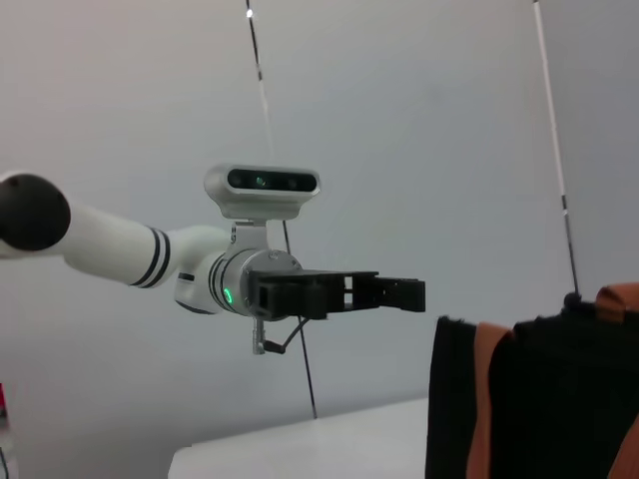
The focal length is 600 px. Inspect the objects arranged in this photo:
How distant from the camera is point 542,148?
84.5 cm

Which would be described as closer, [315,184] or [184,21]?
[315,184]

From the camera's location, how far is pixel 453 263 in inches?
33.13

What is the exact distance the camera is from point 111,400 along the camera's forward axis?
810 millimetres

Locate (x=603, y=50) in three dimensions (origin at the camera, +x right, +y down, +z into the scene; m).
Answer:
(0.357, -0.245, 0.785)

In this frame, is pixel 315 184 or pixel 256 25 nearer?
pixel 315 184

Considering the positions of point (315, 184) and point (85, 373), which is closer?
point (315, 184)

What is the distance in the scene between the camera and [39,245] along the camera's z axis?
45.6 centimetres

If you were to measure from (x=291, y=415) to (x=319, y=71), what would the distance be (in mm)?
468

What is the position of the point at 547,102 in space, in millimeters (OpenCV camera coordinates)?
(306, -192, 843)

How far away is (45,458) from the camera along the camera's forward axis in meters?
0.808

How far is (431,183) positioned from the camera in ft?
2.716

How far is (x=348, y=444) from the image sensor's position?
736mm

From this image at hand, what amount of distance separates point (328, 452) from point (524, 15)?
0.627 meters

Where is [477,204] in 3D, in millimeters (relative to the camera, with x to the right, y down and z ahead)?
(210, -51, 839)

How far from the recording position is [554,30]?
82.3 centimetres

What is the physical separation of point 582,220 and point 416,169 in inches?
9.33

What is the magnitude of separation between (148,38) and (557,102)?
1.799ft

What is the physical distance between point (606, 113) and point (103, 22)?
0.650 metres

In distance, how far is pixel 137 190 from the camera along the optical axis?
0.778 m

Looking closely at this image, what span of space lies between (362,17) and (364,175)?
0.674ft
